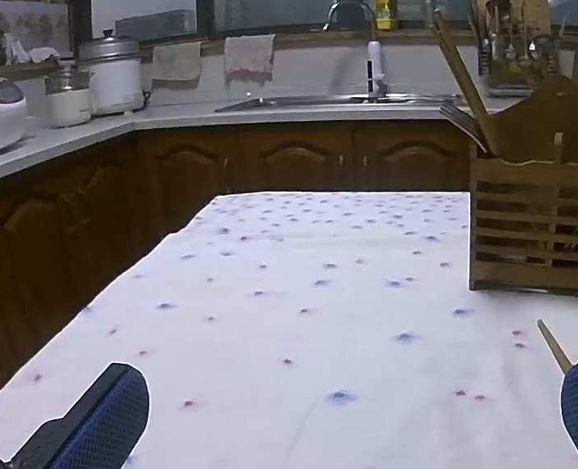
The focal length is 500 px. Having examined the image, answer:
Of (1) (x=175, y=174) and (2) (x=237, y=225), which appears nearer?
(2) (x=237, y=225)

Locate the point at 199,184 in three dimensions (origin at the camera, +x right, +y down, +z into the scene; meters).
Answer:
(-0.284, -0.155, 1.571)

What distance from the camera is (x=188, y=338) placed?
36.8cm

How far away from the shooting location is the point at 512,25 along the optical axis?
1.507 m

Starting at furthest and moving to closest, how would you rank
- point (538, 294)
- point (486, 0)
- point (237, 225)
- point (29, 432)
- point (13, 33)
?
point (13, 33) → point (486, 0) → point (237, 225) → point (538, 294) → point (29, 432)

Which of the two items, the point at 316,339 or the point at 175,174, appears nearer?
the point at 316,339

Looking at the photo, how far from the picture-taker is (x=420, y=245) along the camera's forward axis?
51.8cm

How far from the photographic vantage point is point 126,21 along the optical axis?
85.56 inches

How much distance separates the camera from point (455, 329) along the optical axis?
354 mm

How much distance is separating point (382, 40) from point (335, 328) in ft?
5.446

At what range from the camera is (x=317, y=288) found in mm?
438

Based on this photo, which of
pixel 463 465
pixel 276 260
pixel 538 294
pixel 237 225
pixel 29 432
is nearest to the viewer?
pixel 463 465

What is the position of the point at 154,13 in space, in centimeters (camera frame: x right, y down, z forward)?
(-64.9, -101.6, 213.4)

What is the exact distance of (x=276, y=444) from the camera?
256 mm

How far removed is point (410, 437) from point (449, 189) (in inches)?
48.65

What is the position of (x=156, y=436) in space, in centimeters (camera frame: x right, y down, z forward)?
(-7.8, 11.5, 26.5)

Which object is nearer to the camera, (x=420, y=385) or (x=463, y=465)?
(x=463, y=465)

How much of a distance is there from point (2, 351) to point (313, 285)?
2.935ft

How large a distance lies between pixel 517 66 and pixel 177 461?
169.5 centimetres

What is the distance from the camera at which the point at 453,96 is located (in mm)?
1738

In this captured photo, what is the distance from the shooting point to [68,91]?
1.549 meters

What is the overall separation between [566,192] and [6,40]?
194.8 cm

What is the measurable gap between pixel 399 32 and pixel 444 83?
261 mm
